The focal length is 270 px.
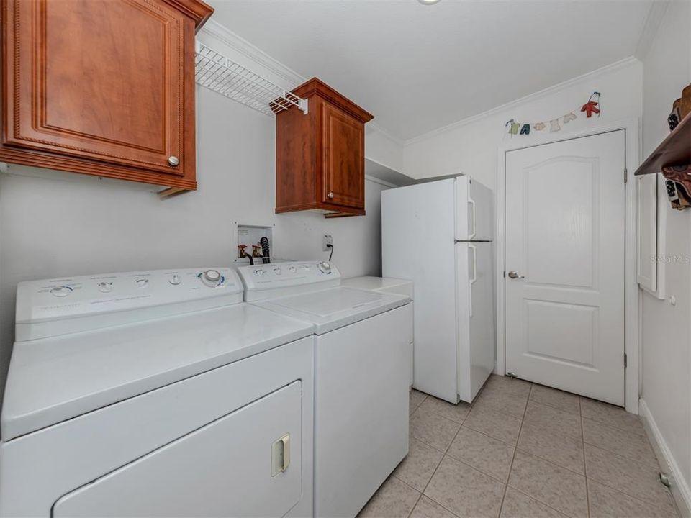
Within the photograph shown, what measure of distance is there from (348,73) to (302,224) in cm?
117

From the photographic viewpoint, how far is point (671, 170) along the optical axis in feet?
3.78

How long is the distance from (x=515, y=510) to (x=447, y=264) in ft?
4.69

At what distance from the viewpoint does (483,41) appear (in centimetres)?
174

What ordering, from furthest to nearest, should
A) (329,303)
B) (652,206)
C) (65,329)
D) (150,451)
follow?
(652,206) → (329,303) → (65,329) → (150,451)

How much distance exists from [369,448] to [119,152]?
163cm

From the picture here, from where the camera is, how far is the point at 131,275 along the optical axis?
3.64 ft

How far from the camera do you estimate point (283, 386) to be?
0.93 m

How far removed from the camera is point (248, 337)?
895mm

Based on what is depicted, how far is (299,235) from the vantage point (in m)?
2.09

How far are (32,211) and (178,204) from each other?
0.52 metres

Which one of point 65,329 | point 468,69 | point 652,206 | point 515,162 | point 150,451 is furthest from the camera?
point 515,162

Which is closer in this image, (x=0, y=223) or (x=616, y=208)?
(x=0, y=223)

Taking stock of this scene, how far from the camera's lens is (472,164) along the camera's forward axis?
2766 mm

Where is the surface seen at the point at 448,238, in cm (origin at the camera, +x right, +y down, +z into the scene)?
(80, -16, 211)

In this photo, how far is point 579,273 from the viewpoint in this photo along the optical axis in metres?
2.24

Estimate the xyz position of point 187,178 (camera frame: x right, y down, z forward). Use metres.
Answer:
(-0.69, -0.35, 1.19)

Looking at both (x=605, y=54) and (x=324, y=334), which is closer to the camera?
(x=324, y=334)

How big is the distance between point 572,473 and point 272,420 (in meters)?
1.76

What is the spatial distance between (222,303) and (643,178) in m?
2.72

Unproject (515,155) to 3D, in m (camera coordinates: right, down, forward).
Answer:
(1.56, -0.94, 2.50)

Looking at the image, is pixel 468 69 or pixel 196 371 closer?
pixel 196 371

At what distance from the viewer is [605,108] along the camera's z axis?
82.9 inches
